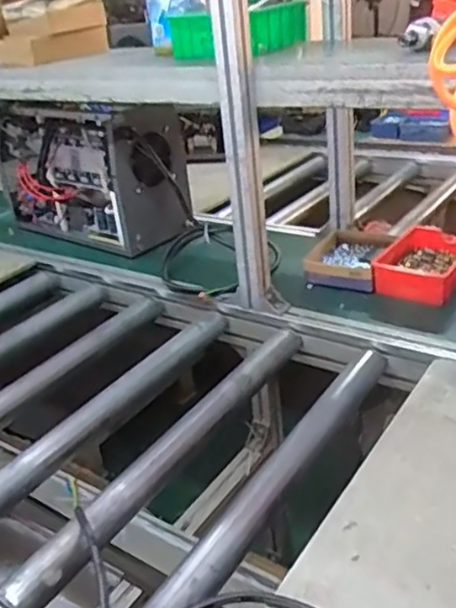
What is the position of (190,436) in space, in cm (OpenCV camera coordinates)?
(-5.1, 18.2, 88.9)

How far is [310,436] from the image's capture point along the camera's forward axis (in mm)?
861

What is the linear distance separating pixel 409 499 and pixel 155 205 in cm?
91.4

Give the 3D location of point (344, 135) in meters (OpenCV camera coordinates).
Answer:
(0.236, -0.341, 1.288)

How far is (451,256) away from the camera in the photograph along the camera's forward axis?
1.158 meters

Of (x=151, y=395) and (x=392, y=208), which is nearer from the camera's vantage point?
(x=392, y=208)

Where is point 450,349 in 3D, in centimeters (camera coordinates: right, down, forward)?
(34.7, 7.0, 100.4)

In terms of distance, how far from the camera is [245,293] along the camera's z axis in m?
1.130

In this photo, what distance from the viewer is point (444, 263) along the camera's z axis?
116.0 centimetres

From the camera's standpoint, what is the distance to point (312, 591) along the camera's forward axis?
617mm

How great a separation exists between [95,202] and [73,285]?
22.1cm

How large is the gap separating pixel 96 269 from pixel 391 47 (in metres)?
0.821

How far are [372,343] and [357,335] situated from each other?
29 millimetres

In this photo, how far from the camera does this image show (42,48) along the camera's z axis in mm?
1366

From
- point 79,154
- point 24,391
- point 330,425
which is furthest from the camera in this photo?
point 79,154

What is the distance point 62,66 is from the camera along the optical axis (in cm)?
126.7

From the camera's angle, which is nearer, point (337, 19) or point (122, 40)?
point (337, 19)

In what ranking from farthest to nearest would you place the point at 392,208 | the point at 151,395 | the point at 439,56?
1. the point at 151,395
2. the point at 392,208
3. the point at 439,56

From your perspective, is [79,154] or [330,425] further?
[79,154]

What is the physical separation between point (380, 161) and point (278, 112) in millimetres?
598

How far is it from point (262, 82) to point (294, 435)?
536mm

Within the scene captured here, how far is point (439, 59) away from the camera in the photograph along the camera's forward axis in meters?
0.551

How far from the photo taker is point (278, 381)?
1.274m
